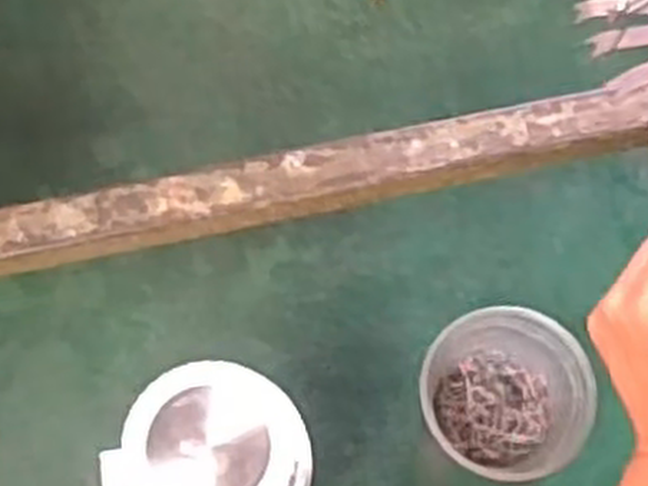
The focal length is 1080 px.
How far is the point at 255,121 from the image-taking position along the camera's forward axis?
78.9 cm

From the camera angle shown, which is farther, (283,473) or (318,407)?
(318,407)

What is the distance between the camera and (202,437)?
505mm

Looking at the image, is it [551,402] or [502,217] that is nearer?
[551,402]

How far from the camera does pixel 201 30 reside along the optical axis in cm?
80.9

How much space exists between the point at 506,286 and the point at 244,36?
27.1 centimetres

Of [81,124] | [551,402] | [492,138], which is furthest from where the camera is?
[81,124]

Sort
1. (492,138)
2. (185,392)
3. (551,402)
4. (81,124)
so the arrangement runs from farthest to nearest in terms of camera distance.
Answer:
(81,124) → (551,402) → (492,138) → (185,392)

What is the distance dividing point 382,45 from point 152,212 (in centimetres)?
28.6

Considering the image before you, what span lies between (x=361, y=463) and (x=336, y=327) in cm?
9.3

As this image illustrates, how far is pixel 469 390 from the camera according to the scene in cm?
70.0

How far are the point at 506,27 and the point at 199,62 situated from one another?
9.10 inches

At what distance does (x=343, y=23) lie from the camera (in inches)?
31.79

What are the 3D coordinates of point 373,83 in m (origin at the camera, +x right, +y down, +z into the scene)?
(0.036, -0.116, 0.789)

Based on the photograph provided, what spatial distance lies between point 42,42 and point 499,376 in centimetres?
40.9

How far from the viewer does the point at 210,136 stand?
784 mm

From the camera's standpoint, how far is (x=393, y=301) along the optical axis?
0.739 m

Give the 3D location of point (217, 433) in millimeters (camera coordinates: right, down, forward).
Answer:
(-50, 89, 501)

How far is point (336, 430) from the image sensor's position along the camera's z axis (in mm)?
707

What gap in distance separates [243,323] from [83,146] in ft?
0.578

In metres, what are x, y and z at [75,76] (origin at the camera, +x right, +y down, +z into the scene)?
(-0.183, -0.122, 0.785)

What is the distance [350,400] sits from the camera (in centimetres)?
71.5

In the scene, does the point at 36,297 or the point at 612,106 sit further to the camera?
the point at 36,297
